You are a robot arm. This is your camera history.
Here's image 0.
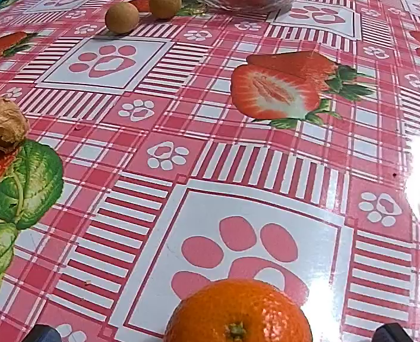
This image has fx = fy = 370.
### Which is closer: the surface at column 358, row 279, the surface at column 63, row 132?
the surface at column 358, row 279

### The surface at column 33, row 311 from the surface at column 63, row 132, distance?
4 inches

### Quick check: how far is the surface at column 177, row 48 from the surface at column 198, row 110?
3 inches

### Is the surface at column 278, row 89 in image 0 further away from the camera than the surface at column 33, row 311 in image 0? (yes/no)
yes

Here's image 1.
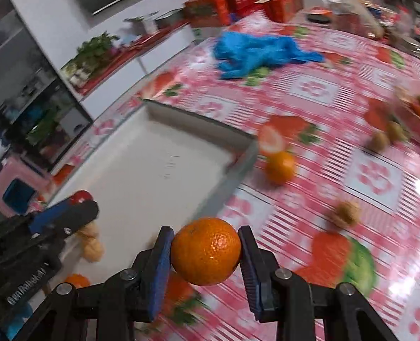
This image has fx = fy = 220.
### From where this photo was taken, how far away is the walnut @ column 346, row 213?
7 inches

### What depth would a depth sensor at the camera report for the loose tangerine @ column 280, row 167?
8 inches

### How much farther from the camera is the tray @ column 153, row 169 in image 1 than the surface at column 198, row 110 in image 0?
4 inches

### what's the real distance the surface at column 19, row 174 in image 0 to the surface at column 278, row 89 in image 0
6 inches

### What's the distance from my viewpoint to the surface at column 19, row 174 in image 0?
6 inches

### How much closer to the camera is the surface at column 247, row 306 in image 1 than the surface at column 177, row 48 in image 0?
3 inches

